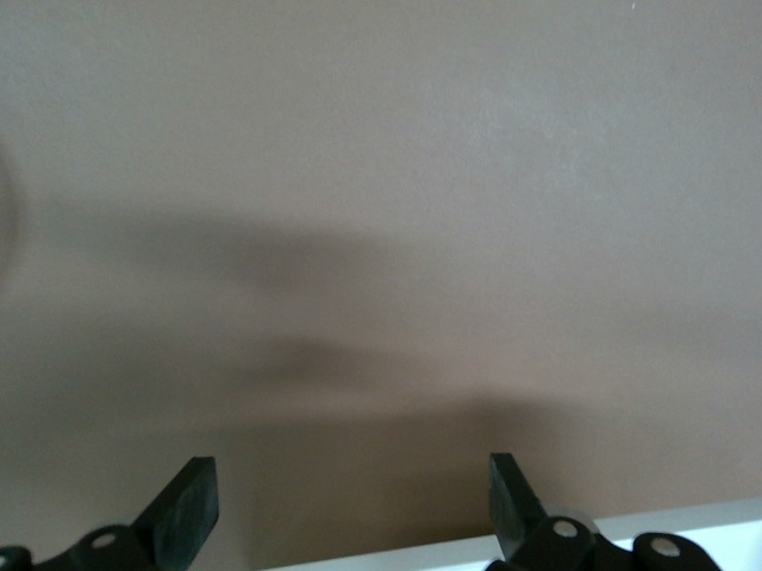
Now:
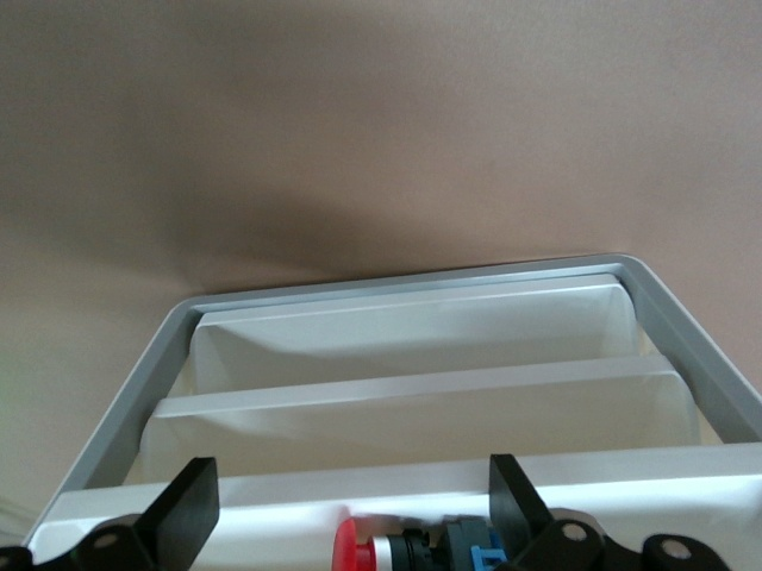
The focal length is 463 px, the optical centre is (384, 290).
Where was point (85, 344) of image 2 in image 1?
out of view
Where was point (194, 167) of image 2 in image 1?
[271, 479]
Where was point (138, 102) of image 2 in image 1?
[237, 438]
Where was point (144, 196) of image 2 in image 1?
[228, 503]
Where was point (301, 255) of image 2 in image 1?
[351, 544]
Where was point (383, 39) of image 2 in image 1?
[414, 393]
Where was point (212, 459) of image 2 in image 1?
on the gripper
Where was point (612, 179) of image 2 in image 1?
[593, 473]
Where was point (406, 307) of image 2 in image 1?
out of view
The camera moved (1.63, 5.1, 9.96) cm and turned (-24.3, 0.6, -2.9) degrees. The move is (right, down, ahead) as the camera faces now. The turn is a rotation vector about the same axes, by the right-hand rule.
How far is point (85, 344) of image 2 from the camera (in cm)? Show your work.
In image 1: out of view, so can't triangulate
Depth by eye ~ 32.7 cm
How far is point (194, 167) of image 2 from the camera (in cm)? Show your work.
In image 1: (271, 479)
Lens distortion: small
Corrected for the turn = (271, 479) rotated by (24.3, -0.6, 2.9) degrees = (270, 268)
Shift in y = 268 - 167 = 101 px
Pixels from centre = 268 - 290 = -22 px
Depth = (focal length * move down - pixels from centre * move ahead) / shift = (463 * 5.1 - (-22) * 9.96) / 101 = (2361.3 - (-219.12)) / 101 = 2580.42 / 101 = 25.5 cm
